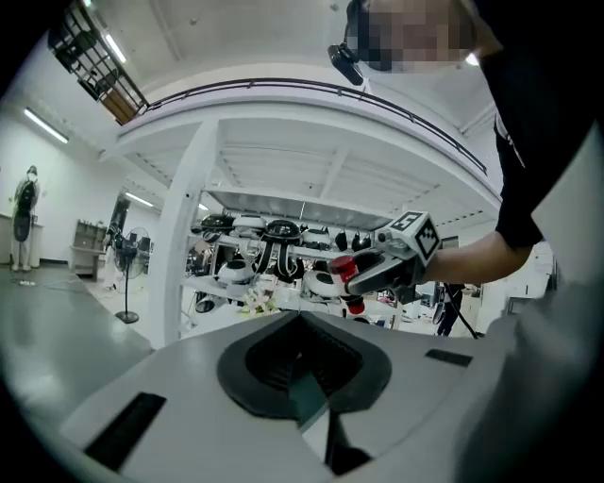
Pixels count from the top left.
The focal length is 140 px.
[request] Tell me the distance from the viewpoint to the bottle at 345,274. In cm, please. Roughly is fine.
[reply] approx. 20 cm
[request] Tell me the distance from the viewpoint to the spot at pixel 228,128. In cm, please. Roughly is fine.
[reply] approx. 126 cm
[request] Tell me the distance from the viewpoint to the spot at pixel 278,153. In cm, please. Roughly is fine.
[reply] approx. 196 cm
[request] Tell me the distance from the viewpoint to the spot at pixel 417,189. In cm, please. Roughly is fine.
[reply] approx. 212 cm
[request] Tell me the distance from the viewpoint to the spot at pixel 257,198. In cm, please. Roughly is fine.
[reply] approx. 123 cm
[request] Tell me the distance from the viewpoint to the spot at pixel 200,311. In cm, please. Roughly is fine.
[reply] approx. 102 cm
